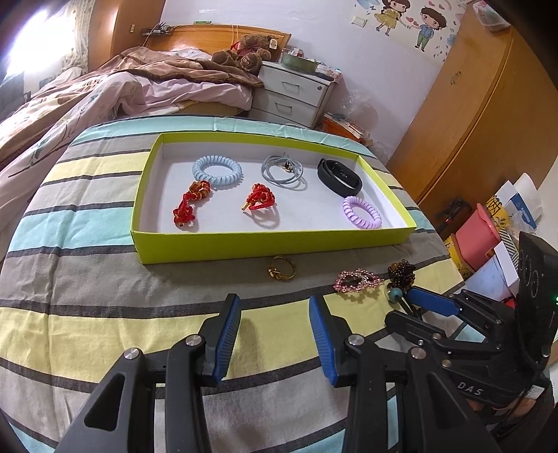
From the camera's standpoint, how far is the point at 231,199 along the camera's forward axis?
19.7 centimetres

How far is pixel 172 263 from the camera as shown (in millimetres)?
142

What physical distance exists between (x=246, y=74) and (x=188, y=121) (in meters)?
1.00

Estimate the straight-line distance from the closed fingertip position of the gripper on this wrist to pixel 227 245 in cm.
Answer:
4.9

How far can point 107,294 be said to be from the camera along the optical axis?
109mm

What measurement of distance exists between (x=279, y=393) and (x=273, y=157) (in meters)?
0.25

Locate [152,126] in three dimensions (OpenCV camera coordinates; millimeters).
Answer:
(-188, -178, 250)

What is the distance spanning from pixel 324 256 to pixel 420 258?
15.3 cm

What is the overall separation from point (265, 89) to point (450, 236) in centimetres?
122.2

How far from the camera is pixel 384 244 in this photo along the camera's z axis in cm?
22.1

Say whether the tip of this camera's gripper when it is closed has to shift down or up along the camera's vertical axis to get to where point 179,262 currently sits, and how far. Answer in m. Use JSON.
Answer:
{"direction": "up", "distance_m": 0.021}

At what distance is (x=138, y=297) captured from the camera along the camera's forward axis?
0.12m

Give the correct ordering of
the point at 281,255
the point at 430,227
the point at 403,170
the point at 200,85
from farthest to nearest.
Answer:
the point at 403,170 > the point at 200,85 > the point at 430,227 > the point at 281,255

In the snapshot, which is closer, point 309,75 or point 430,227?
point 430,227

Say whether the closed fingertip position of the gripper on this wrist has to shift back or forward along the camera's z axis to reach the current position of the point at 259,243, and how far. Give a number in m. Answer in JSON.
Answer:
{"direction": "forward", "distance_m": 0.019}

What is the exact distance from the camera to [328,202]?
241 mm

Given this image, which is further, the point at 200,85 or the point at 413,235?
the point at 200,85

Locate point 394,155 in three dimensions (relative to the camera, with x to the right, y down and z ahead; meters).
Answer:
(0.880, -0.658, 1.331)

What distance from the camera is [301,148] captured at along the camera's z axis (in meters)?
0.27

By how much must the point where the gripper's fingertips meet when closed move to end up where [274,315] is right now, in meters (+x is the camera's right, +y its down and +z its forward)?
(-0.001, 0.015, 0.012)

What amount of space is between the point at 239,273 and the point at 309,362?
0.08 m

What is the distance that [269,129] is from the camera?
0.33 m

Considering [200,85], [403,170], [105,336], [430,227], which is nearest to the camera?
[105,336]

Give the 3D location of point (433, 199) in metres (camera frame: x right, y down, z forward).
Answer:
(0.707, -0.202, 0.762)

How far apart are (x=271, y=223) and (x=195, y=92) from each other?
32.35 inches

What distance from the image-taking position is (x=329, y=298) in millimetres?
164

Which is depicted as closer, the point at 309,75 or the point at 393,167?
the point at 309,75
